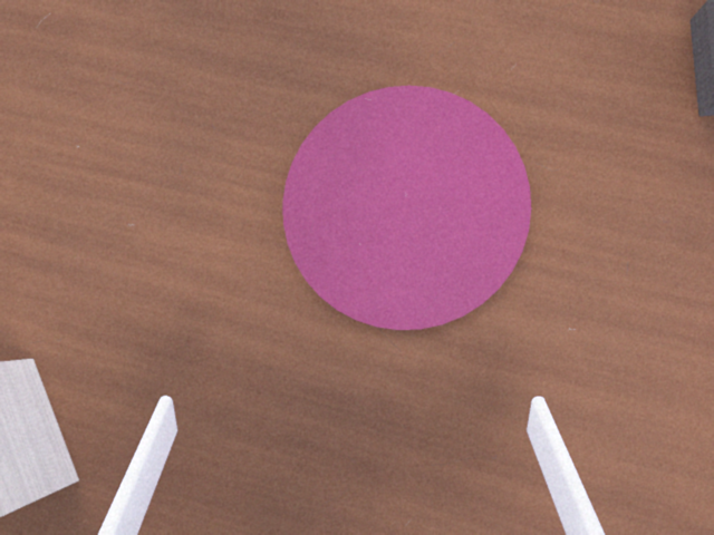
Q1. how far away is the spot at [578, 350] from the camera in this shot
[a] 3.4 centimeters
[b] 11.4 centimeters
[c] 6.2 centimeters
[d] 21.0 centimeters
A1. d

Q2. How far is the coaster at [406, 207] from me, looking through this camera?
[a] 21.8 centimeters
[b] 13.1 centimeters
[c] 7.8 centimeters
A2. a

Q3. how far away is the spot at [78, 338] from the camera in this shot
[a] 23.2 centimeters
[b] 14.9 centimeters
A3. a

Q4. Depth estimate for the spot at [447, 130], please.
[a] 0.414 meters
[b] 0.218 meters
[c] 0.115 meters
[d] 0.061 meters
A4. b

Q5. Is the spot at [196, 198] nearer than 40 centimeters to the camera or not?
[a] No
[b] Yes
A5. b

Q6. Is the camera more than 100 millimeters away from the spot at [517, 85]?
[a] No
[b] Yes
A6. b

